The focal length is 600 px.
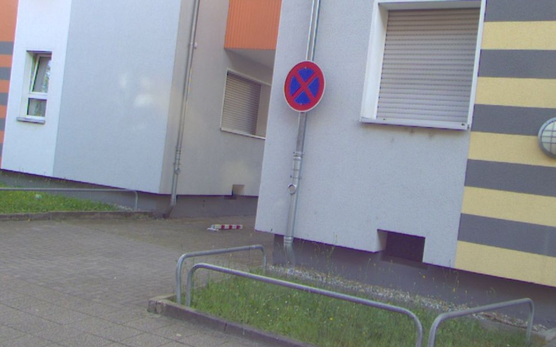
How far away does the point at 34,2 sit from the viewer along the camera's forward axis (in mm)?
13846

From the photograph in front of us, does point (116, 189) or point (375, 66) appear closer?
point (375, 66)

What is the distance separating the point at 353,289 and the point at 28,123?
32.5 ft

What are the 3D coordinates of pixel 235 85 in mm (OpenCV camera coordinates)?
(-987, -2030, 14573)

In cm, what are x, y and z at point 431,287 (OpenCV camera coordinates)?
(169, 120, 649)

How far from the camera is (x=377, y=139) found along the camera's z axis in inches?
267

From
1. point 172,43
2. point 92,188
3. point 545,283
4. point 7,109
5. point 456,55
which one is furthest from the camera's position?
point 7,109

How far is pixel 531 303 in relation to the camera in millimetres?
5909

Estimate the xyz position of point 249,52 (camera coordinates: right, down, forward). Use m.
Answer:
(-0.60, -2.56, 13.28)

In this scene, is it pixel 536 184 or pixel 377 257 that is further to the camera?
pixel 377 257

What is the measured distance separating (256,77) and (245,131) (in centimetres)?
135

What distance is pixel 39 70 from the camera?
14249 millimetres

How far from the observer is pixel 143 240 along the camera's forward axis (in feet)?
30.7

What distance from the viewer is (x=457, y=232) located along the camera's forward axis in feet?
20.4

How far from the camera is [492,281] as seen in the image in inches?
243

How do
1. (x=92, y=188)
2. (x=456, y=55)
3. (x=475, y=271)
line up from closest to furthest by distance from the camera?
1. (x=475, y=271)
2. (x=456, y=55)
3. (x=92, y=188)

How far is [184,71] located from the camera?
1223cm

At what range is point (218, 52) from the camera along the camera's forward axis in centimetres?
1324

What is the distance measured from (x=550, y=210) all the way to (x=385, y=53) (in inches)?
102

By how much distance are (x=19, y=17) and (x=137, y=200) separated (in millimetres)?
5425

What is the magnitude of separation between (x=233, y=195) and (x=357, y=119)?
8.22m

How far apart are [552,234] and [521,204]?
0.40m

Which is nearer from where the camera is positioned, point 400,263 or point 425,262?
point 425,262
